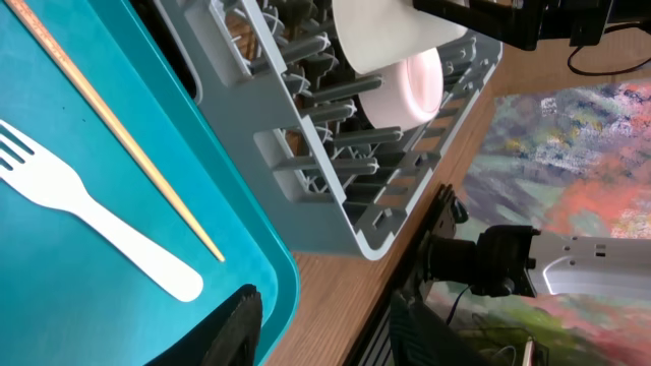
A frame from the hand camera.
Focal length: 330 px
**If the white fork seen at 44,178 were moved across to the opposite side of the gripper, which way would it go in the image, left or right?
a: right b: left**
a

**Would a rightward sideways sweep of the gripper, in the camera's view, be the direction that could clip the white fork seen at 44,178?
a: yes b: no**
b

